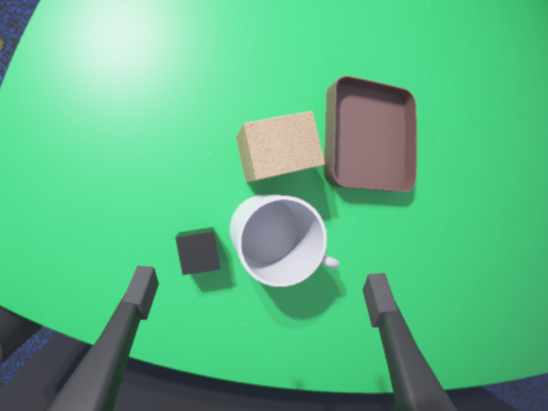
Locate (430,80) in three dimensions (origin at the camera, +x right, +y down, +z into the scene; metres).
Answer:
(0.246, -0.191, 0.423)

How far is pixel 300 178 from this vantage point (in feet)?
1.26

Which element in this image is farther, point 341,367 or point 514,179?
point 514,179

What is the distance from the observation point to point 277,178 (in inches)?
14.91

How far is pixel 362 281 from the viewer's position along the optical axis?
0.41 m

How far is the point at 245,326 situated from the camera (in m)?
0.38

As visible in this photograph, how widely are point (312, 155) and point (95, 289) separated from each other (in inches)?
11.86

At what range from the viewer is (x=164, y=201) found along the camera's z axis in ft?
1.15

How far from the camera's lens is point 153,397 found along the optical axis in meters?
0.65

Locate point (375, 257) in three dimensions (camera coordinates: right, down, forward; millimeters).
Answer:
(140, 72, 413)

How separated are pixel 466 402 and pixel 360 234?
1150mm

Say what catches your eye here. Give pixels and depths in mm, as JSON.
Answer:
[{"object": "mug", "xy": [280, 240], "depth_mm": 379}, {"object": "box", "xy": [279, 146], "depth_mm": 294}, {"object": "cube", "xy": [197, 251], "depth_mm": 321}, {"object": "tray", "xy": [370, 136], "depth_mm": 400}]

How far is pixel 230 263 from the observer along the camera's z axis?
371 millimetres

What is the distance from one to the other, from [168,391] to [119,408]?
0.16 m

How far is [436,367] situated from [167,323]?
45.1 centimetres

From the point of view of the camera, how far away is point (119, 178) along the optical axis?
33.8cm
